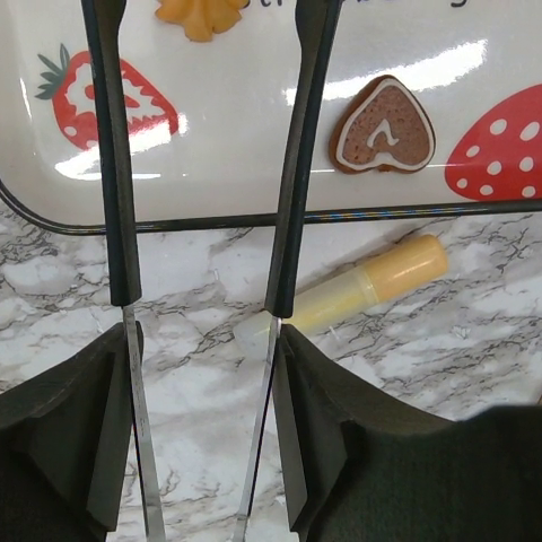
**If the brown heart cookie switched sides relative to the gripper, would it end up on the camera's left?**
yes

**To push the tray at column 481, row 64 out of the shot without it ever being centred, should the camera turn right or left?**
left

**If the brown heart cookie slid a bit rightward in the camera's view, would the room between it and the gripper become smaller or larger?**
larger

